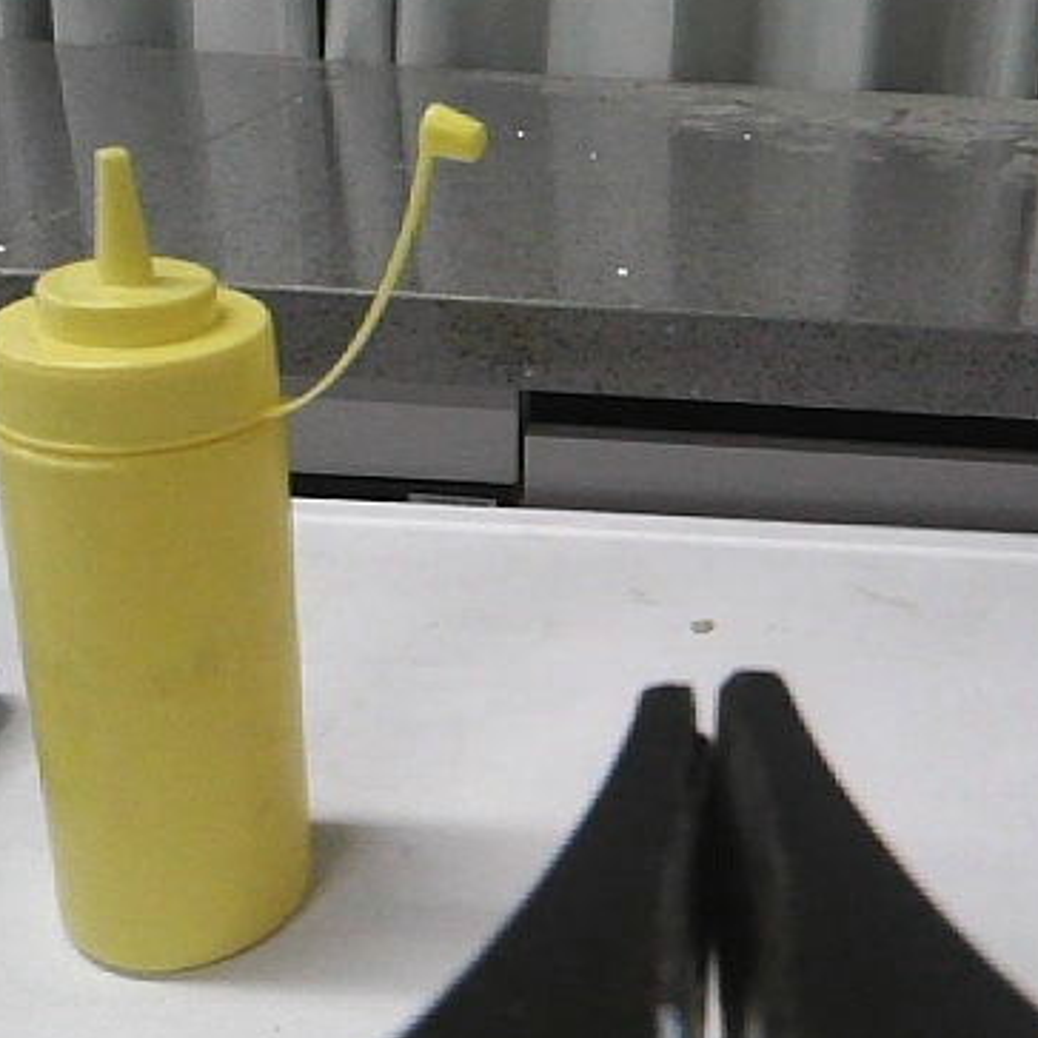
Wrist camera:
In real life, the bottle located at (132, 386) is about twenty centimetres long.
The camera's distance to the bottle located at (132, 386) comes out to twenty-nine centimetres.
